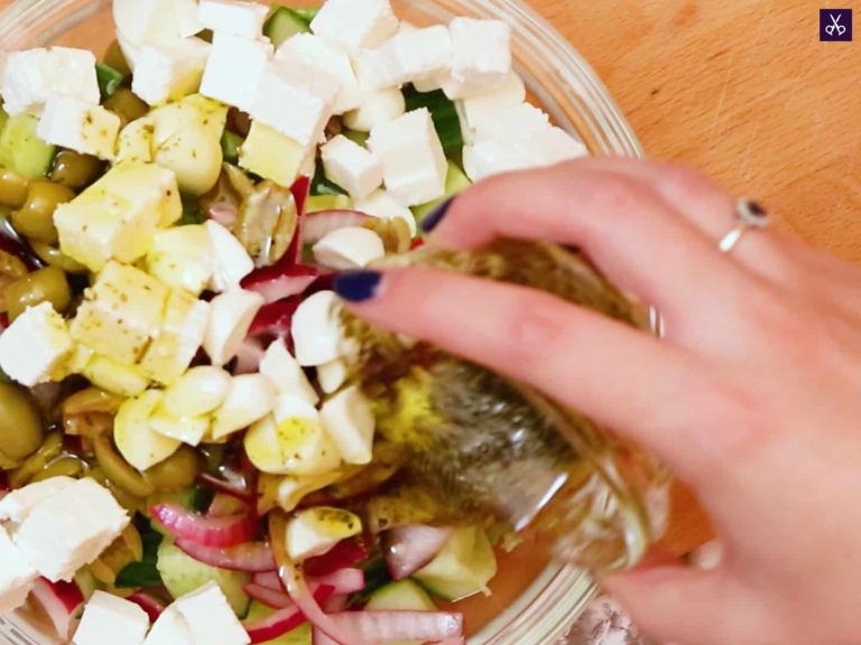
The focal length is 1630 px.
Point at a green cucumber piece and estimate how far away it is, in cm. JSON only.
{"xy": [198, 577], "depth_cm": 44.6}
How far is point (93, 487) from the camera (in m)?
0.427
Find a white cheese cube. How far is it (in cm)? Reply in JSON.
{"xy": [70, 529], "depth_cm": 42.0}
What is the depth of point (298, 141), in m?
0.434
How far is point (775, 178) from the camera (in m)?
0.469
